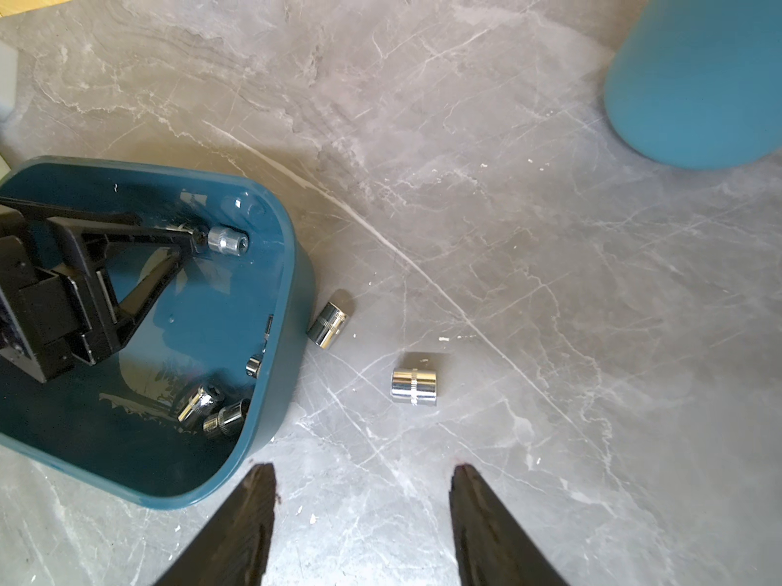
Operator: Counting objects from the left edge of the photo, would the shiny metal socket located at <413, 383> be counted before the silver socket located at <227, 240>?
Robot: no
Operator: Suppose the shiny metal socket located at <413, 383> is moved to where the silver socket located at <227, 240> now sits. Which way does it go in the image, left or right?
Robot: left
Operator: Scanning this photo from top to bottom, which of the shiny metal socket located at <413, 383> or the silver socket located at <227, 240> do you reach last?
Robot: the shiny metal socket
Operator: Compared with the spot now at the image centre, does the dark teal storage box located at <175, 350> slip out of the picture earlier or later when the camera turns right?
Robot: earlier
